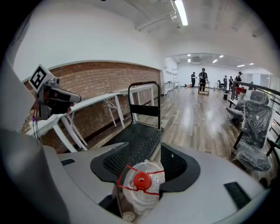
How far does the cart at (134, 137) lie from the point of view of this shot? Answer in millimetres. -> 844 millimetres
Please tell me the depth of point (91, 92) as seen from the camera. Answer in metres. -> 1.029 metres
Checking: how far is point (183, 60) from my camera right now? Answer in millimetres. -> 4000 millimetres
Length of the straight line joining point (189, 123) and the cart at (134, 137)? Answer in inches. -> 44.3 inches
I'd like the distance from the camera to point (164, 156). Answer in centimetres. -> 8.9 centimetres
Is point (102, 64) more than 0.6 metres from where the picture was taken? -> yes
